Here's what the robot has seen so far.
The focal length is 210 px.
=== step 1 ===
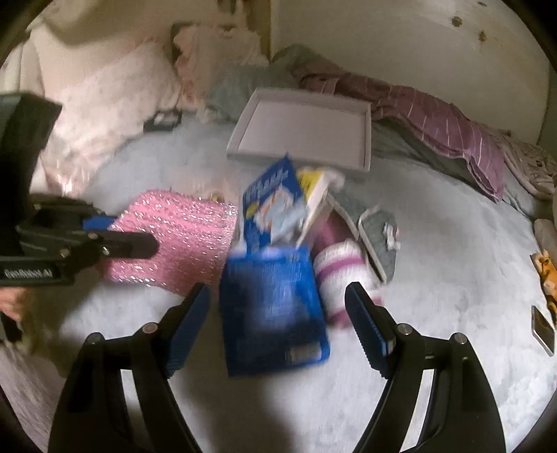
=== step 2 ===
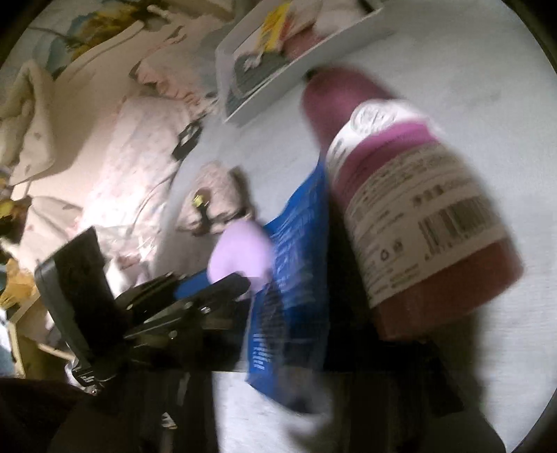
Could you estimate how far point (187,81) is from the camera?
62.7 cm
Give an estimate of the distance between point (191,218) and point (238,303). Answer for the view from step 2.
9.8 cm
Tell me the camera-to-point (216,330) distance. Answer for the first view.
19.1 cm
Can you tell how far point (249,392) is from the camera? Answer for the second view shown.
11.8 cm
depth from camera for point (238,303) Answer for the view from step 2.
15.7 cm
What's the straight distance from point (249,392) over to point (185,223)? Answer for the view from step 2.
18.0 cm
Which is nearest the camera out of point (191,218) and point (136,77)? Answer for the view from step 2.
point (191,218)
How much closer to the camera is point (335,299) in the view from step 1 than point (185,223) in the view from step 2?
3.8 cm
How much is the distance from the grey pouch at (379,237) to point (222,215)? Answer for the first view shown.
17.8 cm
